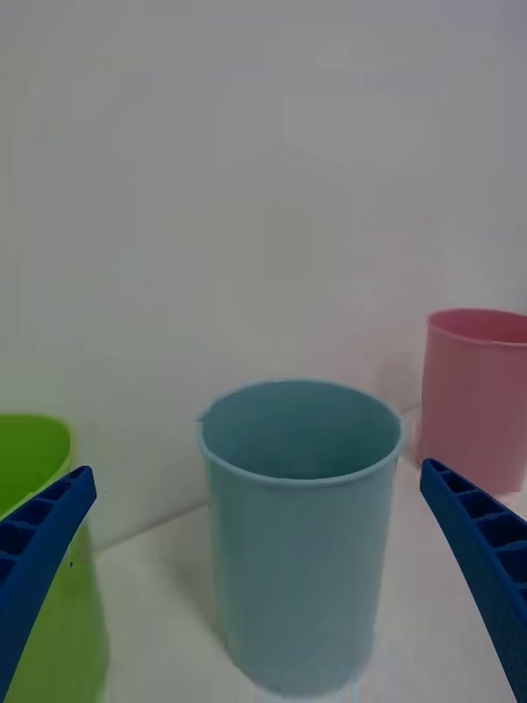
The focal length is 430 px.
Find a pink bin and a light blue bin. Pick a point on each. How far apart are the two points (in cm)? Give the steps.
Pink bin: pixel (472, 395), depth ≈ 53.9 cm
Light blue bin: pixel (296, 527), depth ≈ 28.9 cm
Offset in the image plane ≈ 24.9 cm
Depth offset = 53.9 - 28.9 = 25.0 cm
Straight-line distance = √(offset in the image plane² + depth offset²) = √(24.9² + 25.0²) = 35.3 cm
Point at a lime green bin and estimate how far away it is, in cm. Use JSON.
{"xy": [55, 626], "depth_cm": 31.1}
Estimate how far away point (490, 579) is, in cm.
9.8
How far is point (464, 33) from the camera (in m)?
0.614
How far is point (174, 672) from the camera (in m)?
0.382
